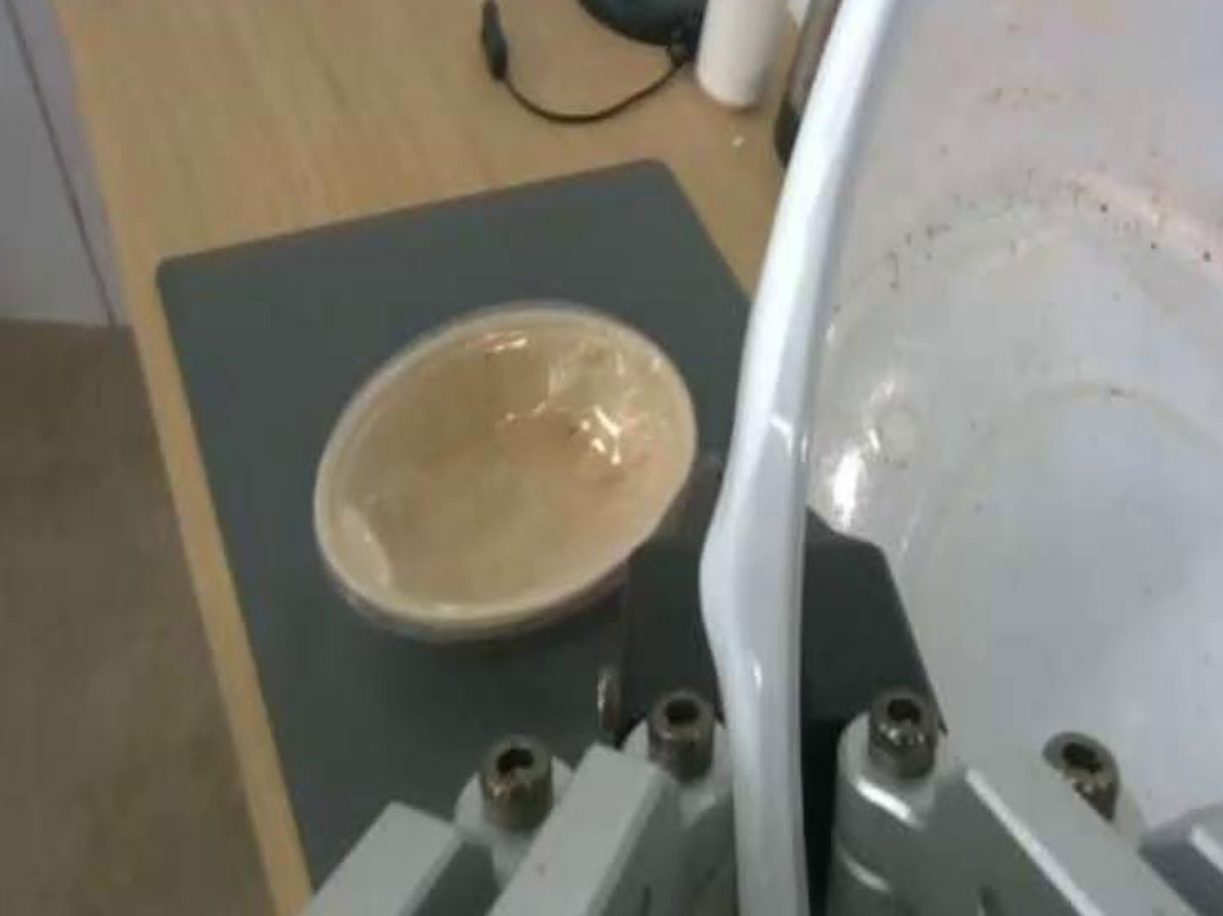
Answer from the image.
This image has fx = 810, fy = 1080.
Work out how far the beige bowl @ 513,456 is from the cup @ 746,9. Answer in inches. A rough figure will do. around 16 in
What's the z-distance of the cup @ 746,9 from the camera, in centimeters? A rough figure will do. around 71 cm
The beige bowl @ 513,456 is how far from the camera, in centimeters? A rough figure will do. around 49 cm
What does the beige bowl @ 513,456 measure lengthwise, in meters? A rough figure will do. around 0.22 m
